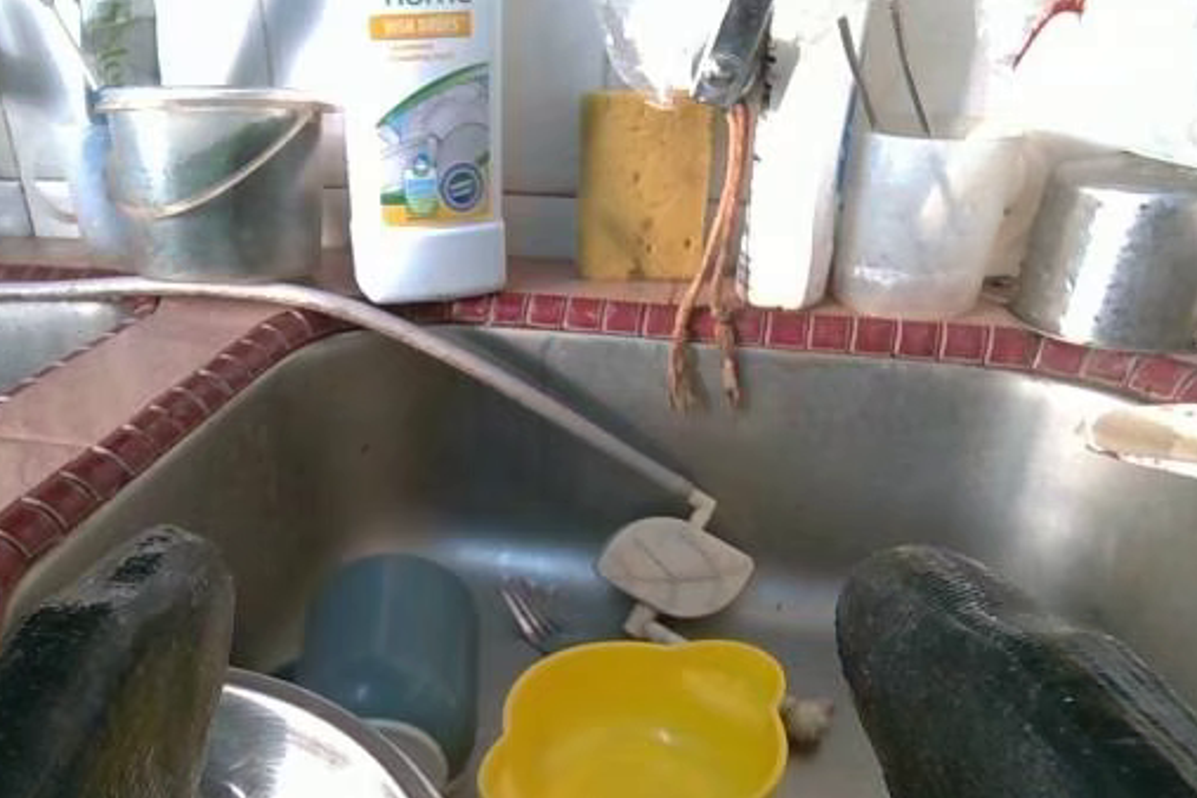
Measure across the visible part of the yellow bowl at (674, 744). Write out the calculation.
Real span ≈ 10.6 cm
Edges: (507, 710), (782, 767)
Apparent span = sqrt((782 - 507)^2 + (767 - 710)^2) = 281 px
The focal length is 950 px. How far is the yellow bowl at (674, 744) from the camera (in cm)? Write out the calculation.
Distance = focal length * real span / apparent span = 950 * 10.6 / 281 = 35.8 cm
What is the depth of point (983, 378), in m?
0.440
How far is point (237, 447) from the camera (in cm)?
42.8
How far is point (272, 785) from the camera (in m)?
0.186
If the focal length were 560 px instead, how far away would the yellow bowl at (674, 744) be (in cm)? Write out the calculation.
Distance = focal length * real span / apparent span = 560 * 10.6 / 281 = 21.1 cm
